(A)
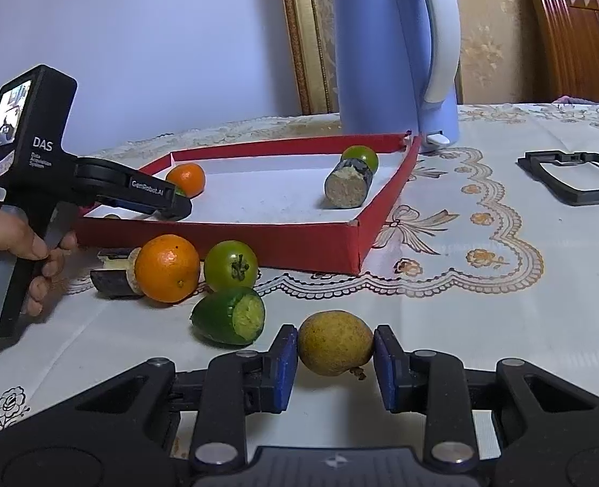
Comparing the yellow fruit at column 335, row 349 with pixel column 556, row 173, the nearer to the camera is the yellow fruit at column 335, row 349.
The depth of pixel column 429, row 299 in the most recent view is 21.1 cm.
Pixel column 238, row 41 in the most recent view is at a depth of 100.2 cm.
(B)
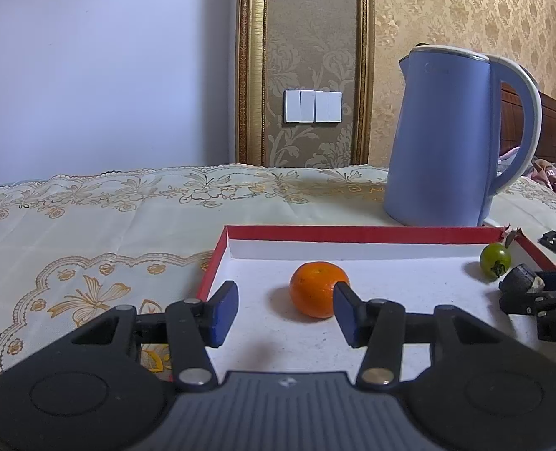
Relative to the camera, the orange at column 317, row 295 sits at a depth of 21.1 cm.
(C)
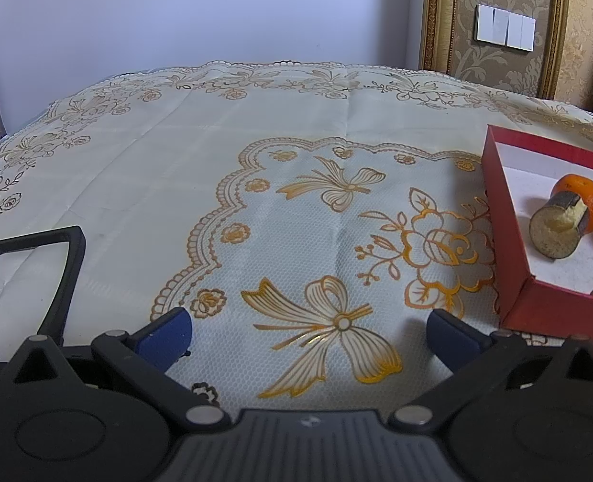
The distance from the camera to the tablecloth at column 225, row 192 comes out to 24.4 cm.
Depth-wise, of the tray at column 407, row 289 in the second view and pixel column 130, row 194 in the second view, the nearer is the tray at column 407, row 289 in the second view.
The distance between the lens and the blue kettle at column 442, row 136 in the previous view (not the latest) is 31.1 cm.
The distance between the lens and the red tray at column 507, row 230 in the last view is 16.8 cm.
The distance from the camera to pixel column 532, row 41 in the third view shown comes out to 63.3 cm.
